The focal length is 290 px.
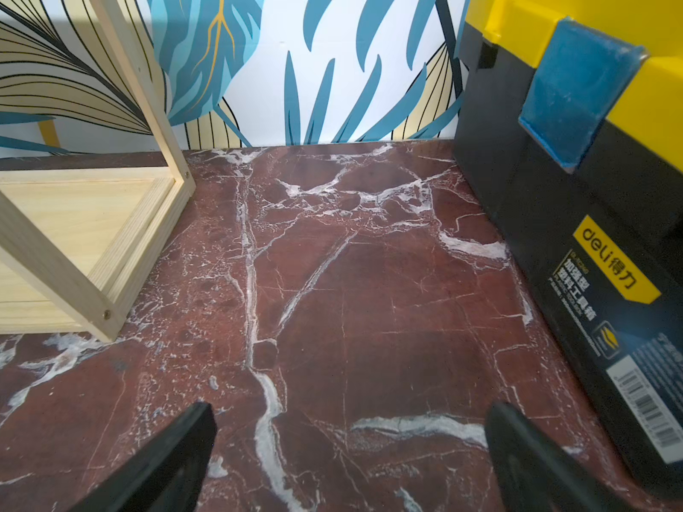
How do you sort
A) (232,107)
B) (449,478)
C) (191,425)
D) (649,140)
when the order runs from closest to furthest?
(191,425) < (649,140) < (449,478) < (232,107)

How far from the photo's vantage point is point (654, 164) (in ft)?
0.390

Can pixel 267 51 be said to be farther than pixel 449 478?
Yes

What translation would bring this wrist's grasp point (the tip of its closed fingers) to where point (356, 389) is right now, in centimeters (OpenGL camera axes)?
(0.7, -3.2, -9.4)

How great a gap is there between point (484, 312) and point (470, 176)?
157mm

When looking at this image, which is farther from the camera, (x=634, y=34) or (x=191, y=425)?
(x=634, y=34)

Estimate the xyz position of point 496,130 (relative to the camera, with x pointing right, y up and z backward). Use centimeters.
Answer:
(13.7, 10.4, -24.9)

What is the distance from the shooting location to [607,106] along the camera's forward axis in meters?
0.136

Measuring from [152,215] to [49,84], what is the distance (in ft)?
0.842

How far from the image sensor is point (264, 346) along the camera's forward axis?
8.29 inches

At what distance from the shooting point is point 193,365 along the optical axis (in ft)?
0.666

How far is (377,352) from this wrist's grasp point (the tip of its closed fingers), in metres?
0.112

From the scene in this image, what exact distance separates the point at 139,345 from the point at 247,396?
93mm

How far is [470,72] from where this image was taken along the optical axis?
27.8 cm

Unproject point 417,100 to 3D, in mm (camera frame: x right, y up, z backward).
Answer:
(108, 205, -402)

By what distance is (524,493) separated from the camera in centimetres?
7.9

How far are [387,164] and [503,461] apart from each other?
1.048ft

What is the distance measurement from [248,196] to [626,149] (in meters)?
0.306

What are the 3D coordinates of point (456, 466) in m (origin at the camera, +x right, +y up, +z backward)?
(0.065, -0.110, -0.161)

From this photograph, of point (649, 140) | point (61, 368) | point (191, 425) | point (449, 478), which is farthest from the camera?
point (61, 368)

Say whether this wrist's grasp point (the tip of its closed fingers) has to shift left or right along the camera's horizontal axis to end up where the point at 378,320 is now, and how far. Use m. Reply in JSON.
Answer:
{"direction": "right", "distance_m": 0.026}

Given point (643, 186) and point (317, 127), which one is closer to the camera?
point (643, 186)

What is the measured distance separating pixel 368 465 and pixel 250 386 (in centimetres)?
8.6

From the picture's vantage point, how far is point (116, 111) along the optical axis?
1.267ft

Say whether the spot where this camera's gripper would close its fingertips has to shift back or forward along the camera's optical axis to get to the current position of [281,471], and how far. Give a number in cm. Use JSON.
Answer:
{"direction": "forward", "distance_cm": 6.7}

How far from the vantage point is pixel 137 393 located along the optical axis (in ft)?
0.630

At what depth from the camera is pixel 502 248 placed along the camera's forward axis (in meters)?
0.263
